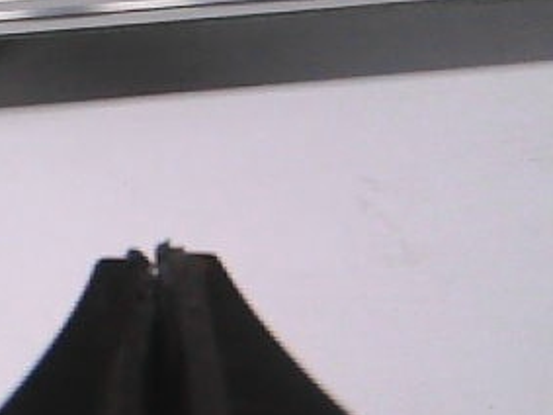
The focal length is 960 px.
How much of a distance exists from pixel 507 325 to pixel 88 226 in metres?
0.15

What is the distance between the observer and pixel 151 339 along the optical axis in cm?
10.6

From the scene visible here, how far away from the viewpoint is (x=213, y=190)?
1.200 feet

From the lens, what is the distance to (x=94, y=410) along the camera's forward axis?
0.275 ft

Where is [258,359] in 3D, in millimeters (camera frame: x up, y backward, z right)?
(-14, -94, -2)

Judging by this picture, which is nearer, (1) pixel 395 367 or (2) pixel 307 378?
(2) pixel 307 378

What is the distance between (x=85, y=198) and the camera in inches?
14.04

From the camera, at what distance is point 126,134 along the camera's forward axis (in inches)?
14.62

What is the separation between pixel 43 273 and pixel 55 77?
0.08 meters

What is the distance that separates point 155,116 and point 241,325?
0.928 ft

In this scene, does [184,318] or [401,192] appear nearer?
[184,318]

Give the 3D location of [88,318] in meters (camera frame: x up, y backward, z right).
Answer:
(-0.012, -0.104, -0.020)

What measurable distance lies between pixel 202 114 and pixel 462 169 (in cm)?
10.3

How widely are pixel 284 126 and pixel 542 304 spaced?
0.11 m

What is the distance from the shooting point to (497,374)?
1.146 ft

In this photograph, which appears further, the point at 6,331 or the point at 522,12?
the point at 522,12

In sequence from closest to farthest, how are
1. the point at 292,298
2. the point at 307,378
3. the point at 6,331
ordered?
1. the point at 307,378
2. the point at 6,331
3. the point at 292,298

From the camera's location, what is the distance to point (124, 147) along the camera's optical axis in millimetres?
369

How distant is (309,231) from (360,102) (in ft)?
0.21

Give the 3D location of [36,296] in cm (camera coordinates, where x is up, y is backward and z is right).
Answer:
(-3.2, -33.7, -8.5)

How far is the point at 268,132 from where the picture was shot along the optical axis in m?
0.38

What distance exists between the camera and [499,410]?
34.4 centimetres

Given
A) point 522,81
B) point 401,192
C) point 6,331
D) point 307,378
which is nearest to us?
point 307,378
